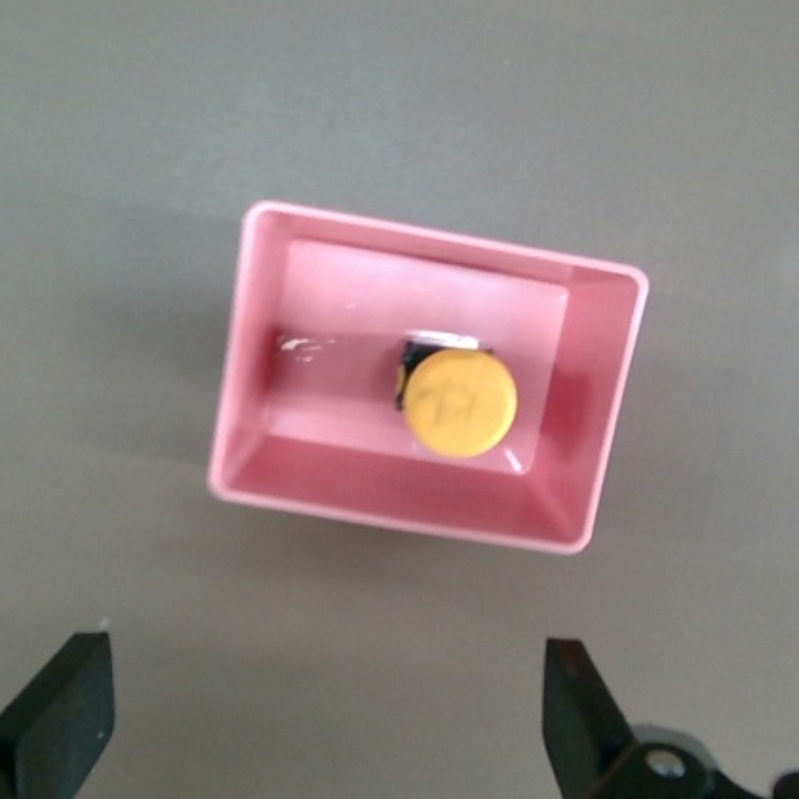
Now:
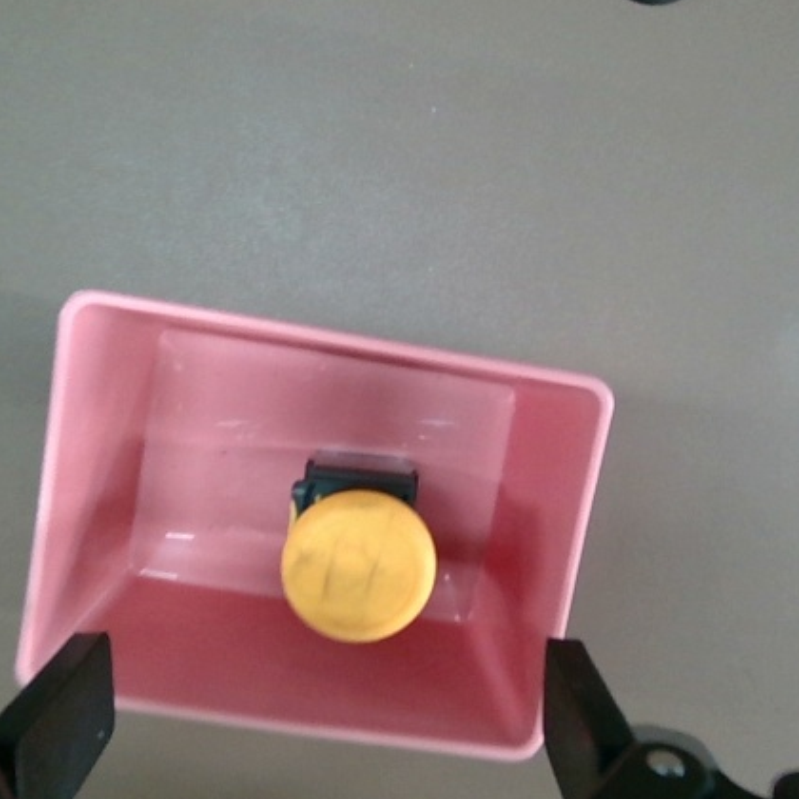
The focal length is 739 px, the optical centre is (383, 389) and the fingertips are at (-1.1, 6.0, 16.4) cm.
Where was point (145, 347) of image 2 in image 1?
[283, 251]
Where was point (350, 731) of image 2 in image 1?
[447, 529]
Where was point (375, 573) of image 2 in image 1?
[473, 406]
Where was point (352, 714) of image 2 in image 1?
[447, 520]
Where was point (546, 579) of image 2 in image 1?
[593, 427]
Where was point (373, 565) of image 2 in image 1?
[472, 400]
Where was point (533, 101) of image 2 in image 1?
[587, 55]
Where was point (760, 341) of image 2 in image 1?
[766, 251]
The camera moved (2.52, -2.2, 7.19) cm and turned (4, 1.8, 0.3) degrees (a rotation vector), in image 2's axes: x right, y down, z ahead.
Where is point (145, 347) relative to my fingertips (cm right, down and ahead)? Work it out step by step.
In image 1: (283, 251)
Lens distortion: small
With the camera's turn undone = (283, 251) rotated by (-4, -1.8, -0.3) degrees = (260, 304)
Shift in x = 260 - 145 = 115 px
Pixels from centre = 260 - 383 = -123 px
Depth = (focal length * move right - pixels from centre * move ahead) / shift = (739 * 2.52 - (-123) * 7.19) / 115 = (1862.28 - (-884.37)) / 115 = 2746.65 / 115 = 23.9 cm
Right of the camera = (x - centre x) * depth / focal length = (145 - 383) * 23.9 / 739 = -7.7 cm
Down from the camera = (y - centre y) * depth / focal length = (347 - 389) * 23.9 / 739 = -1.4 cm
From the fingertips = (right, down, depth) - fingertips = (-7.7, -1.4, 23.9) - (-1.1, 6.0, 16.4) = (-6.6, -7.4, 7.5) cm
If I closed now, would that point be between the fingertips? no
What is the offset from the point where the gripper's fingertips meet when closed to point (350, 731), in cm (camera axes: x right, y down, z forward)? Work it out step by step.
In image 1: (447, 529)
Lens distortion: small
With the camera's turn undone = (447, 529) rotated by (-4, -1.8, -0.3) degrees = (425, 583)
Shift in y = 583 - 731 = -148 px
Pixels from centre = 583 - 389 = 194 px
Depth = (focal length * move down - pixels from centre * move ahead) / shift = (739 * (-2.2) - 194 * 7.19) / (-148) = (-1625.8 - 1394.86) / (-148) = -3020.66 / (-148) = 20.4 cm
Right of the camera = (x - centre x) * depth / focal length = (350 - 383) * 20.4 / 739 = -0.9 cm
Down from the camera = (y - centre y) * depth / focal length = (731 - 389) * 20.4 / 739 = 9.4 cm
From the fingertips = (right, down, depth) - fingertips = (-0.9, 9.4, 20.4) - (-1.1, 6.0, 16.4) = (0.2, 3.4, 4.0) cm
If I closed now, would that point be between the fingertips? no
